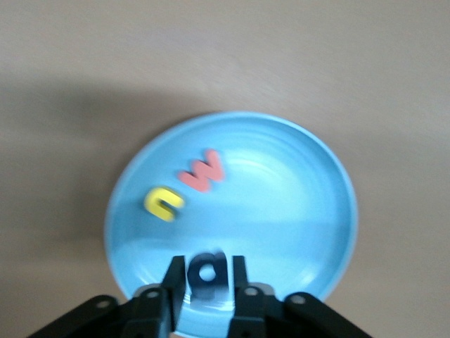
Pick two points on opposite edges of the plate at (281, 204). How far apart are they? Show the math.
True span ≈ 19.6 cm
Edge pixels: (110, 265), (347, 175)
Apparent span = √((347 - 110)² + (265 - 175)²) = 254 px
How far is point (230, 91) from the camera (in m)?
0.209
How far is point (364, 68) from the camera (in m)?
0.218
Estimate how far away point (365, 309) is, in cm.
27.9
